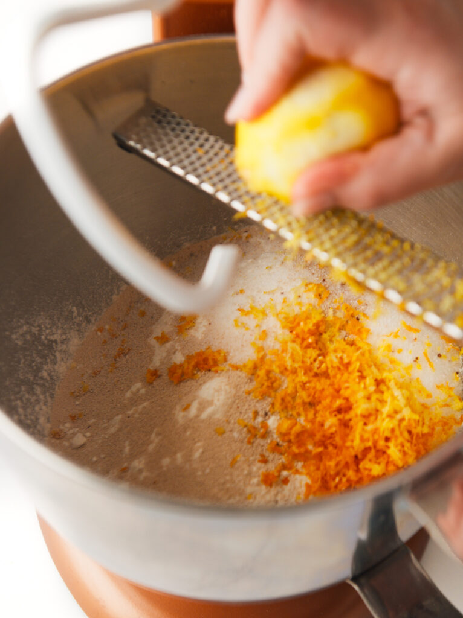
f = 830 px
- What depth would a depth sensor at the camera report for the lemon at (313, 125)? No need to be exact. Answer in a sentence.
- I'd say 324 mm.
